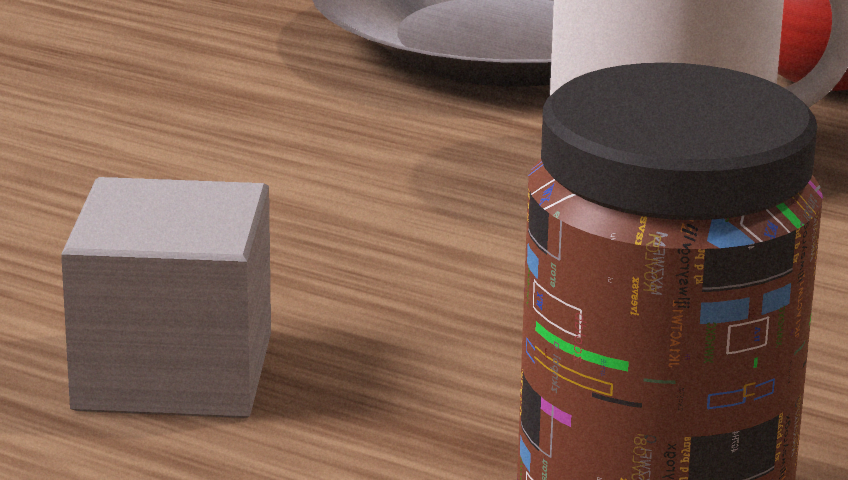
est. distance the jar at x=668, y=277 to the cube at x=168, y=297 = 163 millimetres
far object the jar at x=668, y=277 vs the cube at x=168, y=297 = the cube
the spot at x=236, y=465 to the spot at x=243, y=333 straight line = 37 millimetres
